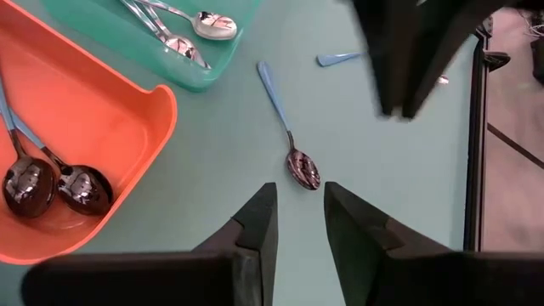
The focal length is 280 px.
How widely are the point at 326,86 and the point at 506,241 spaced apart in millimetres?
2162

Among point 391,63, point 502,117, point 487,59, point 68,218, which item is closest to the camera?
point 391,63

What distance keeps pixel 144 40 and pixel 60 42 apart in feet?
0.23

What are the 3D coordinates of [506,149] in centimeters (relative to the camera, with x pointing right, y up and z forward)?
(181.6, 3.1, 210.6)

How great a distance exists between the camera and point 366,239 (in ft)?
0.22

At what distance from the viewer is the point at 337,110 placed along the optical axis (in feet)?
1.24

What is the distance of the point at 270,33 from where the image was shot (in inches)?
14.39

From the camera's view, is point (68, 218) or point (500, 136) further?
point (500, 136)

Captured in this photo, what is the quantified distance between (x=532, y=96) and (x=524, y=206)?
1.17 metres

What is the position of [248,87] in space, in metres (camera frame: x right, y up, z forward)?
(-0.025, 0.078, 0.331)

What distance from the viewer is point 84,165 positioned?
227 millimetres

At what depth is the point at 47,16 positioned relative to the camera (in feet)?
0.85

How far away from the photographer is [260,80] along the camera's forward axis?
0.34m

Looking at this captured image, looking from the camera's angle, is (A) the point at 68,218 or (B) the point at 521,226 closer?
(A) the point at 68,218

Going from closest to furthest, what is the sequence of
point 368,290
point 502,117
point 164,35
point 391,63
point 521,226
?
point 368,290
point 391,63
point 164,35
point 521,226
point 502,117

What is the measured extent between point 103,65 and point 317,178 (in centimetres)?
23.4

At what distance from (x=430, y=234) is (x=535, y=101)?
3.10 metres

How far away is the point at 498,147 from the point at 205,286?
266.8 cm

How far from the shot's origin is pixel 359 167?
36.9 cm

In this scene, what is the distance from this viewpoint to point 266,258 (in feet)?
0.23

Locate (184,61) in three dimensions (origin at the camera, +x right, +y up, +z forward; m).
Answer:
(-0.087, 0.093, 0.279)

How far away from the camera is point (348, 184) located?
354 mm

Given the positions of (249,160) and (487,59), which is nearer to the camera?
(249,160)
